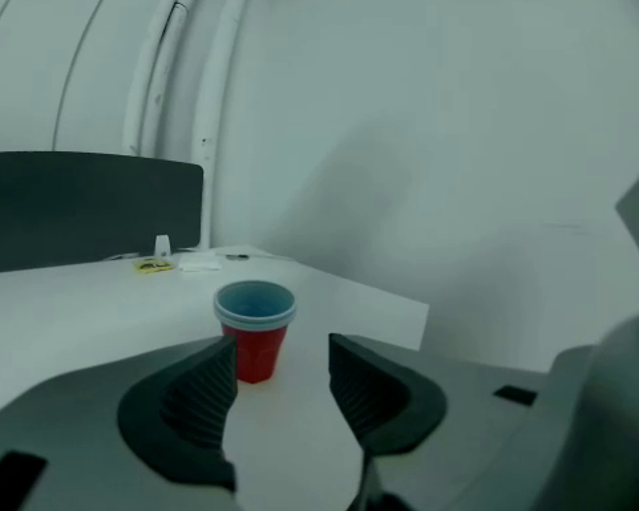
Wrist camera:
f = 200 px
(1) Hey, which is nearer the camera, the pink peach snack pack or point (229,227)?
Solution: can't see any pink peach snack pack
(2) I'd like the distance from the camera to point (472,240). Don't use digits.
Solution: forty-two centimetres
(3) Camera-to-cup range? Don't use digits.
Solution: fifteen centimetres
